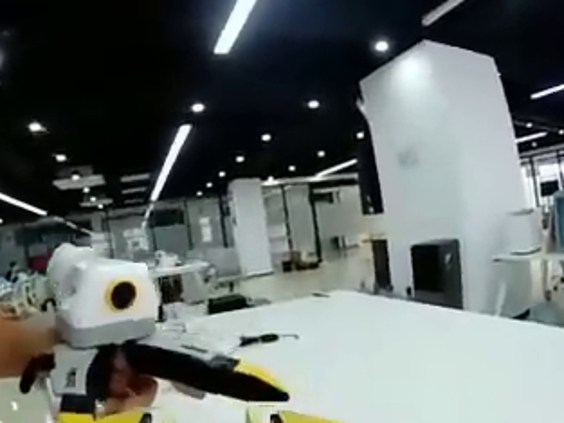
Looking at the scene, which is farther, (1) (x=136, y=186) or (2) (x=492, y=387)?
(1) (x=136, y=186)

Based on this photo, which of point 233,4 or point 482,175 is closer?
point 233,4

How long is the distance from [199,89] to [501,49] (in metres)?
3.29

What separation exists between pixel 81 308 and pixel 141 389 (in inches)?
3.95

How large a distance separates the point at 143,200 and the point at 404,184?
371.2 centimetres

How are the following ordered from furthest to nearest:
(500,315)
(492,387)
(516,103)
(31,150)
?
1. (516,103)
2. (31,150)
3. (500,315)
4. (492,387)

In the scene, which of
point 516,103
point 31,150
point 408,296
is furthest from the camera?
point 516,103

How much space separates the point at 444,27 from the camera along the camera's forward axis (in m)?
2.96

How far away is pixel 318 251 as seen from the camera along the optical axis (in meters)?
5.44

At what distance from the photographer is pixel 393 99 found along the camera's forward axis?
133.66 inches

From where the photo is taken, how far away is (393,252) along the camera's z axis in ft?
11.72

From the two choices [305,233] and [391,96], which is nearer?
[391,96]

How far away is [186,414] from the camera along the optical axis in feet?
2.47

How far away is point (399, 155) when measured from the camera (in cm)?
341.9

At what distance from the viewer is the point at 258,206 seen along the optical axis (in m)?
5.62

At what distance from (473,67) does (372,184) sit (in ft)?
5.56

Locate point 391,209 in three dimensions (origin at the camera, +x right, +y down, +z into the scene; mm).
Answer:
(1063, -32, 3579)

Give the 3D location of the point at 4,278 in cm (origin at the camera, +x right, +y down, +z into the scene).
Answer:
(-401.0, 90.7, 442.5)

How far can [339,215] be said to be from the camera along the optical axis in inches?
214.73

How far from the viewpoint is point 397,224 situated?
3.52 m

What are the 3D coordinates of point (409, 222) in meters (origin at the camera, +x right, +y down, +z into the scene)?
(1.171, 0.078, 3.346)

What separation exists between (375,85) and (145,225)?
146.94 inches

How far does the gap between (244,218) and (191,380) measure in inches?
208.67
